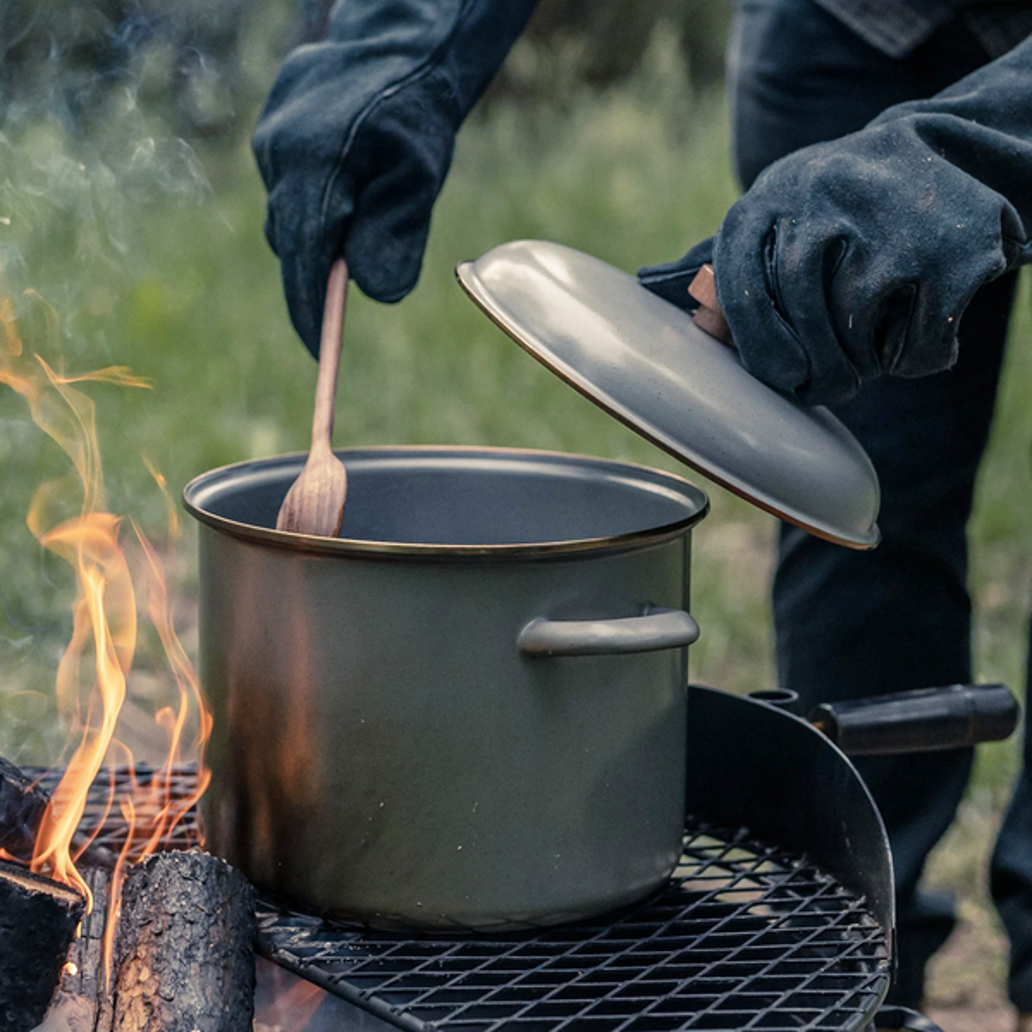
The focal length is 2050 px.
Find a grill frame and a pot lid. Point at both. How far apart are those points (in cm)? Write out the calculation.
Grill frame: at (652, 929), depth ≈ 108.8 cm
Pot lid: at (676, 386), depth ≈ 101.1 cm
Offset in the image plane ≈ 28.3 cm
Depth offset = 108.8 − 101.1 = 7.7 cm
Distance = √(offset in the image plane² + depth offset²) = √(28.3² + 7.7²) = 29.3 cm
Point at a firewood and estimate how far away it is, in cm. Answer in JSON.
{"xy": [184, 946], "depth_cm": 100.4}
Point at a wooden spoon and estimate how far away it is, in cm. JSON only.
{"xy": [320, 465], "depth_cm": 112.1}
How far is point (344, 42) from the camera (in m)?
1.218
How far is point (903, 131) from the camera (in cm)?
102.1
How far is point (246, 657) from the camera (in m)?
1.049
